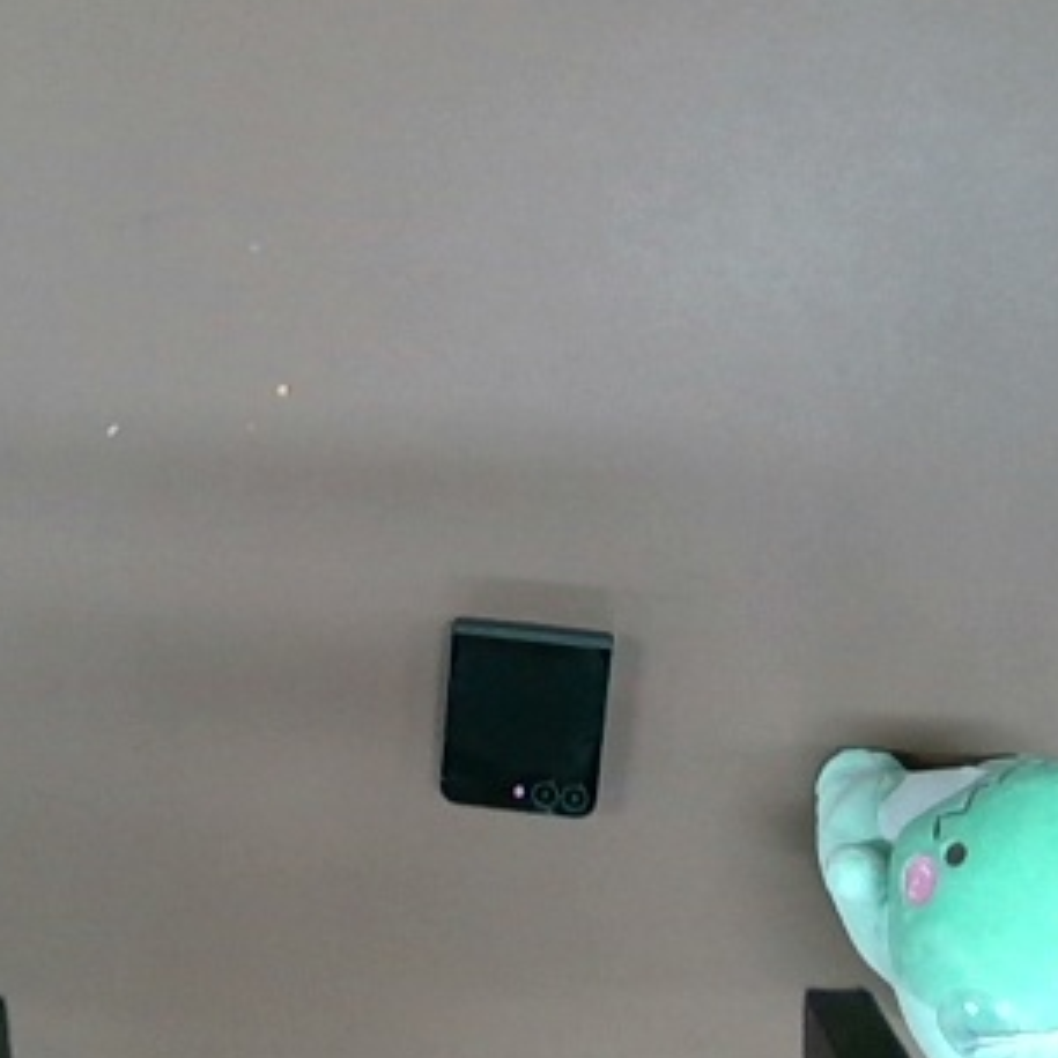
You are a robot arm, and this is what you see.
Input: Suppose the green plush dinosaur moved straight down the image without any sideways drift. Would it end up in the right half of the frame?
Output: Yes
Input: To keep the green plush dinosaur in view, which half of the photo should you cover, the left or right?
Output: Left
